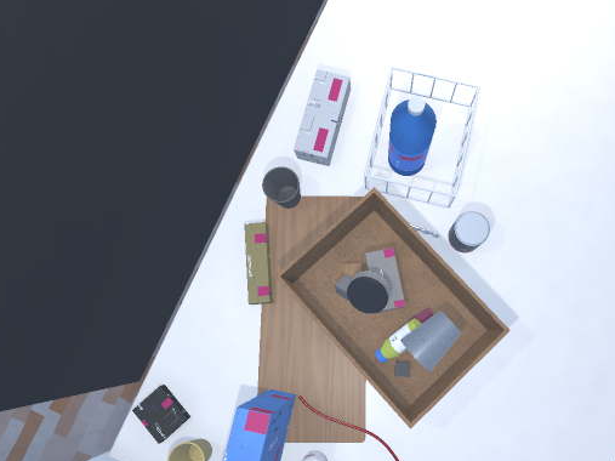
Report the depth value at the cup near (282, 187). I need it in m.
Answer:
1.28
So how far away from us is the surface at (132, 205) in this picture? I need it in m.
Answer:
1.46
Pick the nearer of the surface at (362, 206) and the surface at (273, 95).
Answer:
surface at (362, 206)
